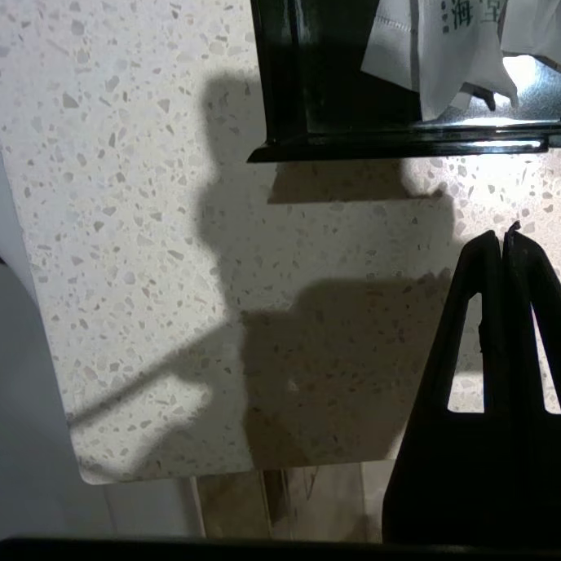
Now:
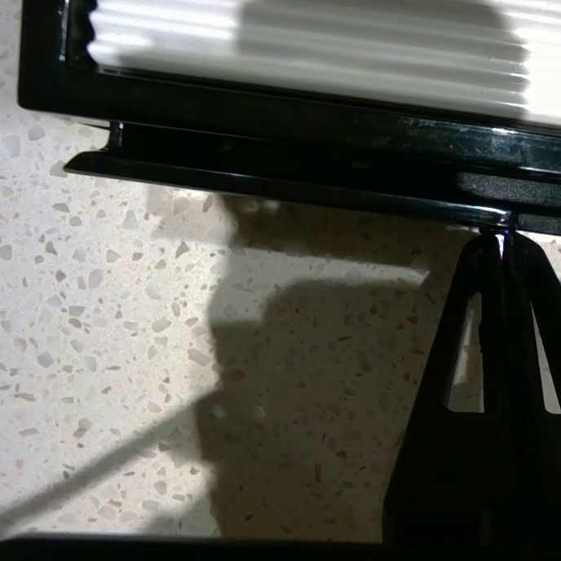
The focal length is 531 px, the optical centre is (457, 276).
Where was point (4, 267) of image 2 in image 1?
out of view
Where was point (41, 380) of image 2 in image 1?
out of view
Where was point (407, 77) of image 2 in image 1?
out of view
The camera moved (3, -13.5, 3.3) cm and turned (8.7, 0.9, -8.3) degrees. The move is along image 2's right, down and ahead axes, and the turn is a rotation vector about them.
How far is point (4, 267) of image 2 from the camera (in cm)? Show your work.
In image 1: out of view, so can't triangulate
Depth by eye ≈ 15.1 cm
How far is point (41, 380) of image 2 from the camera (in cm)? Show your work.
In image 1: out of view, so can't triangulate
Depth by eye ≈ 15.5 cm
